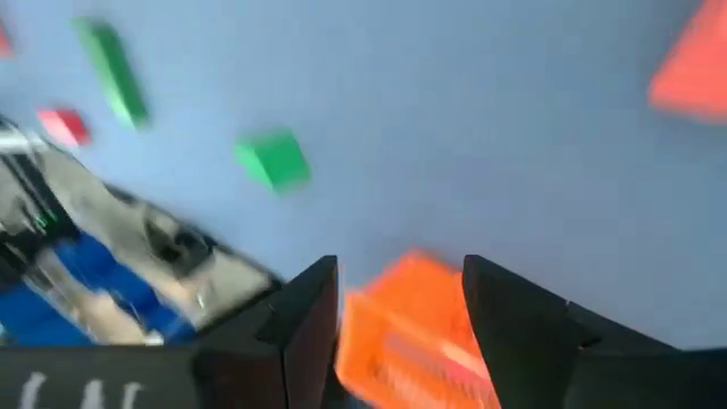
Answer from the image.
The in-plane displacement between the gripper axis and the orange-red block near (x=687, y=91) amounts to 88 millimeters right and 50 millimeters up.
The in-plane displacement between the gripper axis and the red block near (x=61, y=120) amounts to 334 millimeters left and 6 millimeters up.
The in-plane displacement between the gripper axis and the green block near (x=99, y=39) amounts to 202 millimeters left and 77 millimeters up.
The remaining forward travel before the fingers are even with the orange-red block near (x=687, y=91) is 21 millimeters.
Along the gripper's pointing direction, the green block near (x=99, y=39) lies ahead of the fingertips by 191 millimeters.
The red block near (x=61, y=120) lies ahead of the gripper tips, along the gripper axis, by 299 millimeters.
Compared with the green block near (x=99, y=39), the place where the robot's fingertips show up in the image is lower.
